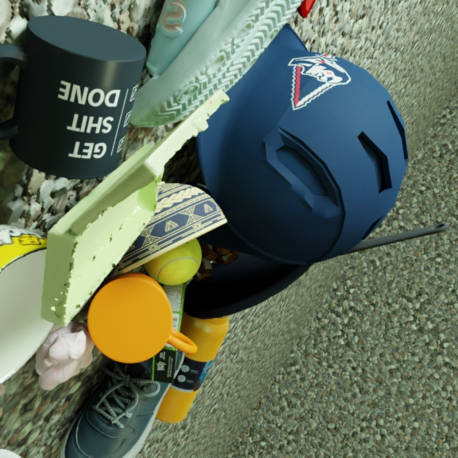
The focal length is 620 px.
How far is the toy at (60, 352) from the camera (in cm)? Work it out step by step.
Edge pixels: (35, 371), (90, 337)
Real size ≈ 6.3 cm
Size in pixels = √((90 − 35)² + (371 − 337)²) = 65 px
Distance = focal length × real size / size in pixels = 620 × 6.3 / 65 = 60.1 cm
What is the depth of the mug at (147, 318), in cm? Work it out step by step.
Edge pixels: (95, 345), (196, 345)
Real size ≈ 9.9 cm
Size in pixels = 196 − 95 = 101 px
Distance = focal length × real size / size in pixels = 620 × 9.9 / 101 = 60.8 cm
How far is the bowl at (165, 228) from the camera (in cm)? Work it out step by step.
Edge pixels: (117, 266), (224, 213)
Real size ≈ 11.3 cm
Size in pixels = √((224 − 117)² + (266 − 213)²) = 119 px
Distance = focal length × real size / size in pixels = 620 × 11.3 / 119 = 58.9 cm
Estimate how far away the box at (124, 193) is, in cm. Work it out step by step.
Edge pixels: (221, 90), (41, 316)
Real size ≈ 20.0 cm
Size in pixels = √((221 − 41)² + (316 − 90)²) = 289 px
Distance = focal length × real size / size in pixels = 620 × 20.0 / 289 = 42.9 cm
